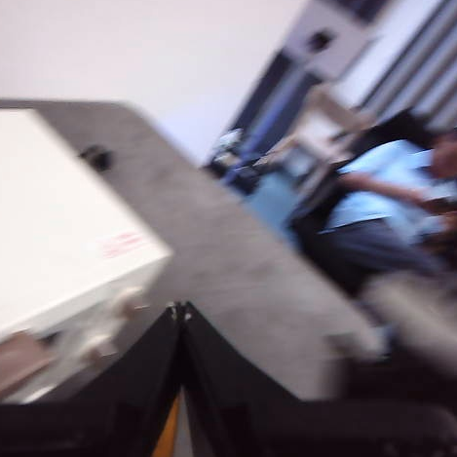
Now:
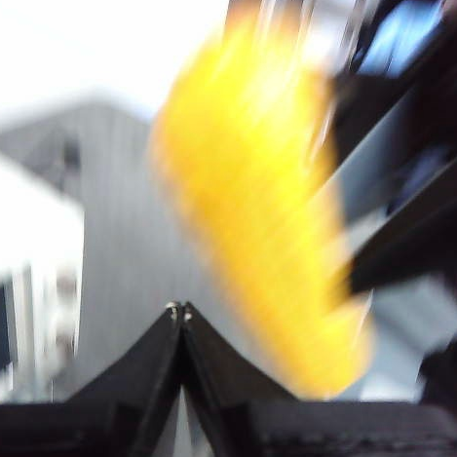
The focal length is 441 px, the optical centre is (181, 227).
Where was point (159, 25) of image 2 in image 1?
[208, 55]
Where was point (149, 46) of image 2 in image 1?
[192, 70]
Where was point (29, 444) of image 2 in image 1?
on the gripper
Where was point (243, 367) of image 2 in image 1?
on the gripper
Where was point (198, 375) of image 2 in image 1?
on the gripper
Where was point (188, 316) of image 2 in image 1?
on the gripper
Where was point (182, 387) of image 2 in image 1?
on the gripper
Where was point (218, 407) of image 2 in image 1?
on the gripper
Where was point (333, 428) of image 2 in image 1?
on the gripper
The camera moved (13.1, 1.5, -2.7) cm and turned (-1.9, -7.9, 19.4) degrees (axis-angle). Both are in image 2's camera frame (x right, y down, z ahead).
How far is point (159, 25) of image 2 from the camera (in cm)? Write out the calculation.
Same point in image 1: (208, 55)
Lens distortion: small
With the camera's turn undone = (208, 55) rotated by (1.9, 7.9, -19.4) degrees = (206, 27)
Disparity in x = 206 - 159 = 47 px
Pixels from centre = 206 - 181 = 25 px
Depth = (focal length · move right - pixels from centre · move ahead) / disparity = (441 · 13.1 - 25 · (-2.7)) / 47 = (5777.1 - (-67.5)) / 47 = 5844.6 / 47 = 124.4 cm
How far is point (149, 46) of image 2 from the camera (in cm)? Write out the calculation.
Same point in image 1: (192, 70)
Lens distortion: small
With the camera's turn undone = (192, 70) rotated by (1.9, 7.9, -19.4) degrees = (196, 48)
Disparity in x = 196 - 149 = 47 px
Pixels from centre = 196 - 181 = 15 px
Depth = (focal length · move right - pixels from centre · move ahead) / disparity = (441 · 13.1 - 15 · (-2.7)) / 47 = (5777.1 - (-40.5)) / 47 = 5817.6 / 47 = 123.8 cm
